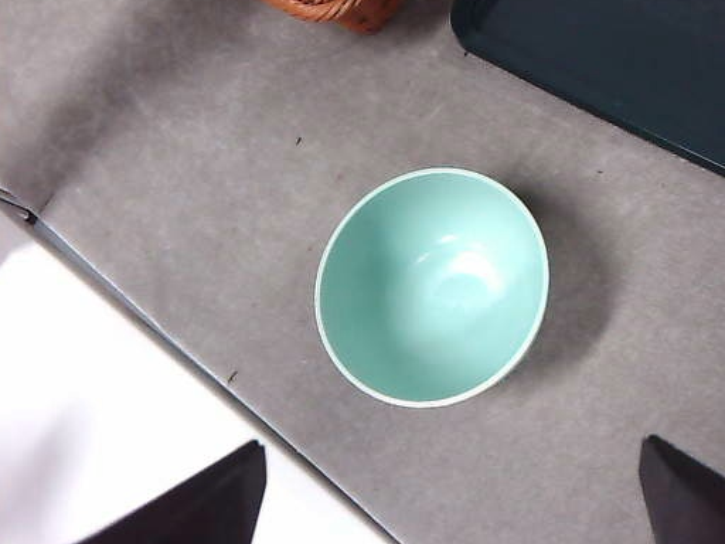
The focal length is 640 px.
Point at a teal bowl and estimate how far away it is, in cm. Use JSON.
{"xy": [432, 286], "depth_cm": 36.7}
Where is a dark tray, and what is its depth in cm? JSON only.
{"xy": [697, 68], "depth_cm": 34.7}
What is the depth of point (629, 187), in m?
0.347
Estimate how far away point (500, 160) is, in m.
0.376
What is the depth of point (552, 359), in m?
0.339
